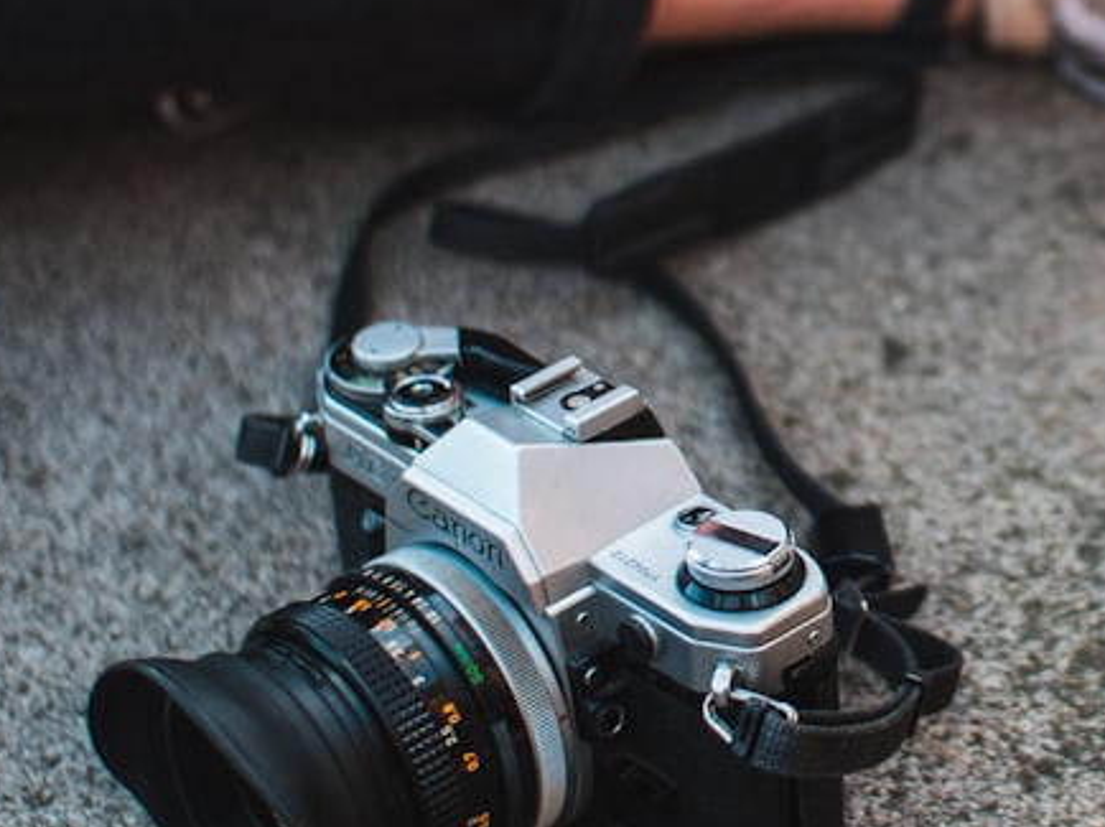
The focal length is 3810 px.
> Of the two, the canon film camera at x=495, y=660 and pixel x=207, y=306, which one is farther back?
pixel x=207, y=306
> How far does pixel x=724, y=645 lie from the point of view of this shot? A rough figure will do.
0.74 m
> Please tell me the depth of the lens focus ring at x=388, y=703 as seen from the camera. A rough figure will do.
0.74 m
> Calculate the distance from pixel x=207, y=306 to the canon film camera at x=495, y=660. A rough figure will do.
0.26 m
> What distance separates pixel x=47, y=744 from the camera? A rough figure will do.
0.84 m
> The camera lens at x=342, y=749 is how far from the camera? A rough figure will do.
0.73 m
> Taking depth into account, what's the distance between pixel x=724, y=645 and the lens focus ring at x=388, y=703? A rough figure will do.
0.07 m
